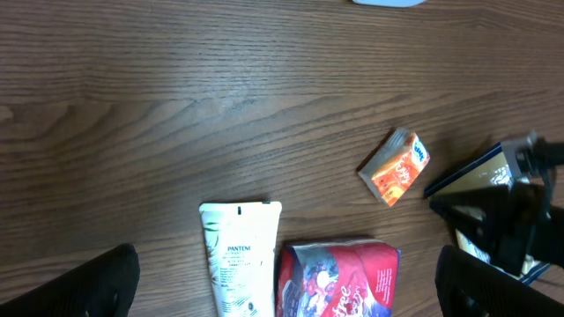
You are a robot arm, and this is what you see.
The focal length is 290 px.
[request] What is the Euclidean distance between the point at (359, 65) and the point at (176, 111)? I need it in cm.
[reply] about 19.3cm
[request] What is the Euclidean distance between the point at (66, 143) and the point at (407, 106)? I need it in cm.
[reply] about 34.1cm
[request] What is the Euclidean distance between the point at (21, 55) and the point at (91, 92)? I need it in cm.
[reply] about 4.8cm
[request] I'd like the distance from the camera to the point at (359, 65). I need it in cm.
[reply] about 30.6cm
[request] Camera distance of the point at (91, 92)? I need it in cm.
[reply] about 22.6cm
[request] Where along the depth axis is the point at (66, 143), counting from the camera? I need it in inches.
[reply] about 8.9in
